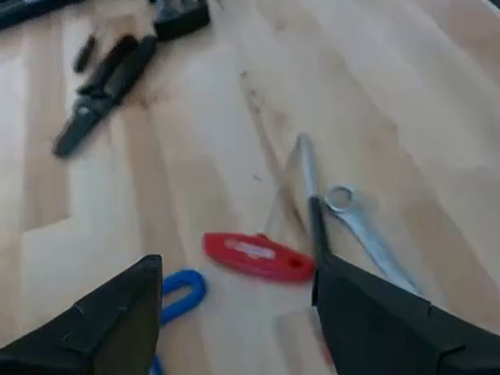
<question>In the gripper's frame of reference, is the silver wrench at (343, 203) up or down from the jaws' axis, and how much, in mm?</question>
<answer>down: 42</answer>
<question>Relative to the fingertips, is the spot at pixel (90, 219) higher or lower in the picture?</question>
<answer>higher</answer>
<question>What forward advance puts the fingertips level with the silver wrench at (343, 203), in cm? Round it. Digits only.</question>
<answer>17</answer>
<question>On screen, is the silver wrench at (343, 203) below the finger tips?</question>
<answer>no</answer>
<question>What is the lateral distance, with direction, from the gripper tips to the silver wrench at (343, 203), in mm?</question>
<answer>right: 84</answer>
